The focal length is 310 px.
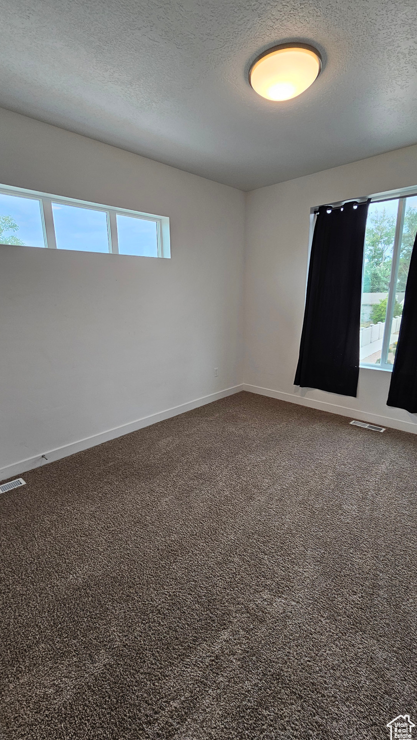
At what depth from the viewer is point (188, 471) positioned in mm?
2539

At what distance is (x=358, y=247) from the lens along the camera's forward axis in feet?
10.6

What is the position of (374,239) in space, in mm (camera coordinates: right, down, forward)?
(1709, -1339, 3202)

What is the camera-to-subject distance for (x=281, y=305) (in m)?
3.98

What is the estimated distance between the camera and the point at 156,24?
57.5 inches

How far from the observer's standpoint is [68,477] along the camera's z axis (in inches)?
97.8

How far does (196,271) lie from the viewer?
3.61m

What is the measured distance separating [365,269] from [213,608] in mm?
3290

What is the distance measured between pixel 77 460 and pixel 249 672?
2.04 metres

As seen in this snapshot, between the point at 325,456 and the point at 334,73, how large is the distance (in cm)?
267

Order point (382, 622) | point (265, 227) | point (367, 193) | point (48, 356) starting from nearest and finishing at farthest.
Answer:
point (382, 622) < point (48, 356) < point (367, 193) < point (265, 227)

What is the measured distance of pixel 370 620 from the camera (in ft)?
4.59

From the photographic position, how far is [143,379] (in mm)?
3300

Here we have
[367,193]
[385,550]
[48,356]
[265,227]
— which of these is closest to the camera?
[385,550]

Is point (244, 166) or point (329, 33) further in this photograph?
point (244, 166)

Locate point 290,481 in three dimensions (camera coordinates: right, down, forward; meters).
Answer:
(0.63, 0.85, 2.41)

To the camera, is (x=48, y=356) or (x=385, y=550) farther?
(x=48, y=356)

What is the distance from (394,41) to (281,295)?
2489 millimetres

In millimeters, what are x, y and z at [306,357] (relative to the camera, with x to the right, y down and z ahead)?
(1188, -162, 3805)

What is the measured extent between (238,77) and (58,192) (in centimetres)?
153

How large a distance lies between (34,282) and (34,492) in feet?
5.17

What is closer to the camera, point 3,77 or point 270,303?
point 3,77

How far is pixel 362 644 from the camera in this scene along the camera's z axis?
51.4 inches
